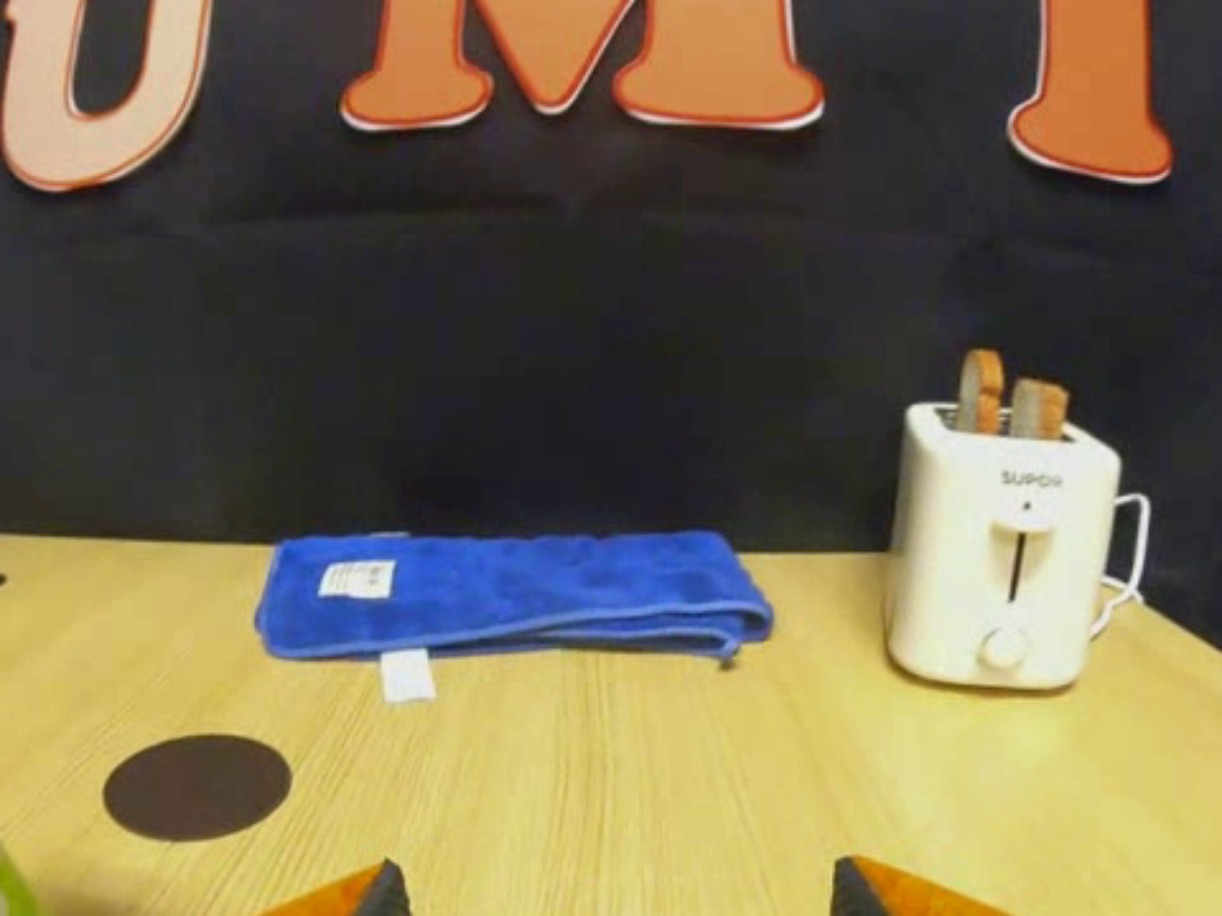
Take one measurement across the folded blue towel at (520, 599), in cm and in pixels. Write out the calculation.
Physical span: about 34.3 cm
Endpoints: (260, 602), (764, 598)
Span in pixels = sqrt((764 - 260)^2 + (602 - 598)^2) = 504 px
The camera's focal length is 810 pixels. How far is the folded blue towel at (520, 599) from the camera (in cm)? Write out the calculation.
Depth = focal length * physical span / span in pixels = 810 * 34.3 / 504 = 55.1 cm
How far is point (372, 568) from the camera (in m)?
0.573
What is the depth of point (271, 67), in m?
0.511
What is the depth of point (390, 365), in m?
0.623
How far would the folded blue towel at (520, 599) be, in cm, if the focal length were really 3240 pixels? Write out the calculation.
Depth = focal length * physical span / span in pixels = 3240 * 34.3 / 504 = 220.5 cm
